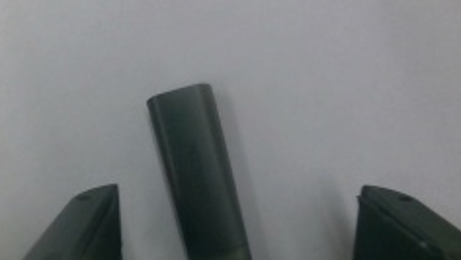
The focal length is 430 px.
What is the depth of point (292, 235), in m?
0.119
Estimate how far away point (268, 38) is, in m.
0.125
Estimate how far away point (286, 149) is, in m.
0.121
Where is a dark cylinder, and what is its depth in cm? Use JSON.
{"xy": [202, 196], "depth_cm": 11.5}
